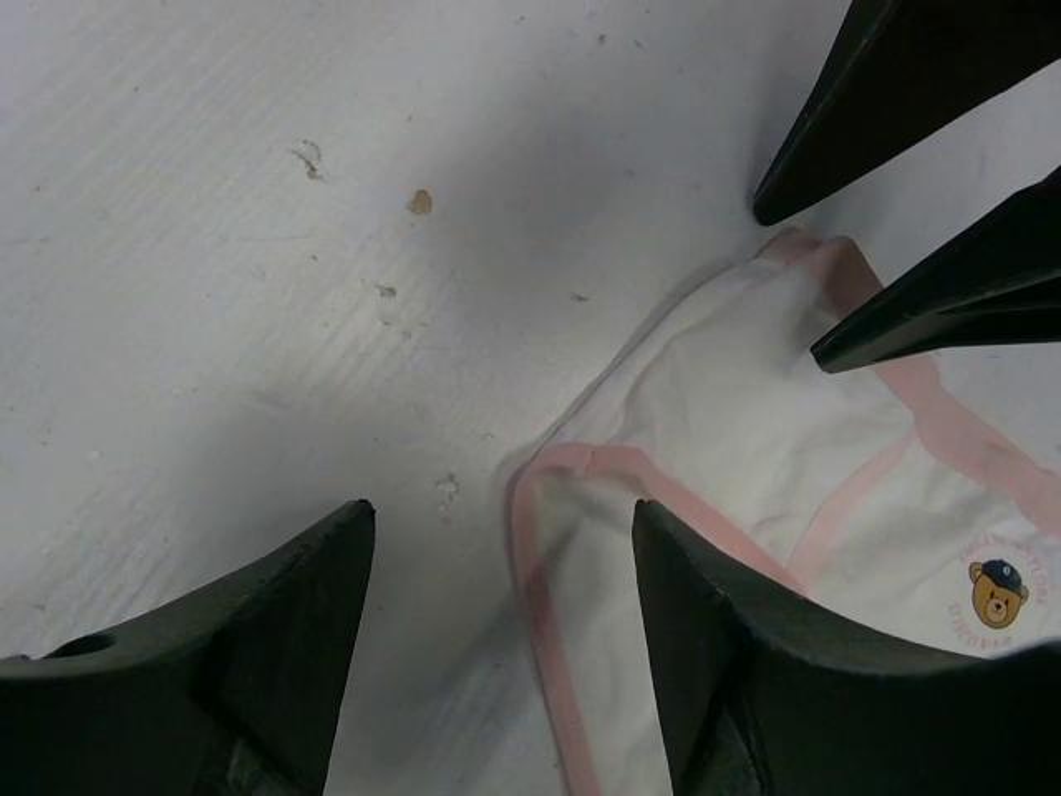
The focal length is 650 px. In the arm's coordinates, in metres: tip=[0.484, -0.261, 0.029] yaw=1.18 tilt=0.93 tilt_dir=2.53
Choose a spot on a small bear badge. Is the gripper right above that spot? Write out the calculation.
Small bear badge: pixel (1000, 592)
Where the gripper would land: (491, 504)
Gap right in the image ≈ 0.176 m
Gap up in the image ≈ -0.034 m
Image right, in the arm's axes = (cos(yaw), sin(yaw)) = (cos(1.18), sin(1.18)) = (0.381, 0.925)
Image up, in the arm's axes = (-sin(yaw), cos(yaw)) = (-0.925, 0.381)
Move = gap right * image right + gap up * image up = 0.176 * (0.381, 0.925) + (-0.034) * (-0.925, 0.381) = (0.099, 0.150) m
New position = tip + move = (0.484, -0.261) + (0.099, 0.150) = (0.583, -0.111) m
Distance to move = sqrt(0.099^2 + 0.150^2) = 0.180 m
Lined up (within 0.02 m)? 0.180 >= 0.02, so no
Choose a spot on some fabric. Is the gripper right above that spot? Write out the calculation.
Fabric: pixel (859, 488)
Where the gripper would land: (491, 504)
Gap right in the image ≈ 0.117 m
Gap up in the image ≈ 0.002 m
Image right, in the arm's axes = (cos(yaw), sin(yaw)) = (cos(1.18), sin(1.18)) = (0.381, 0.925)
Image up, in the arm's axes = (-sin(yaw), cos(yaw)) = (-0.925, 0.381)
Move = gap right * image right + gap up * image up = 0.117 * (0.381, 0.925) + 0.002 * (-0.925, 0.381) = (0.043, 0.109) m
New position = tip + move = (0.484, -0.261) + (0.043, 0.109) = (0.527, -0.152) m
Distance to move = sqrt(0.043^2 + 0.109^2) = 0.117 m
Lined up (within 0.02 m)? 0.117 >= 0.02, so no
